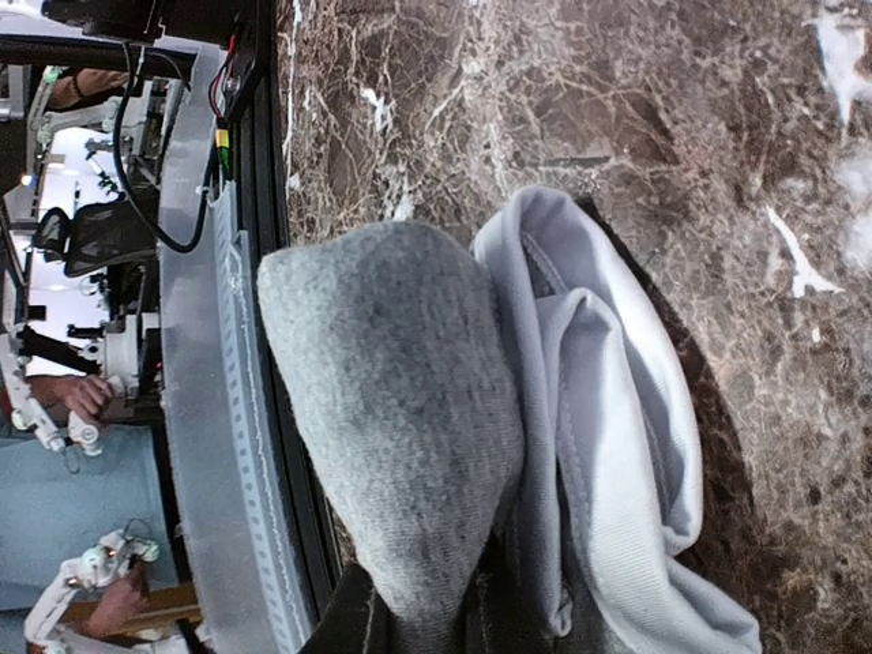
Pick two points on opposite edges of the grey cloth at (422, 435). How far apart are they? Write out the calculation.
Real span ≈ 3.5 cm
Edges: (315, 467), (518, 407)
Span in pixels = √((518 - 315)² + (467 - 407)²) = 212 px
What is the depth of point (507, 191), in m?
0.107
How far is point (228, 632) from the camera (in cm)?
38.9
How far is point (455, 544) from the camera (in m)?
0.066
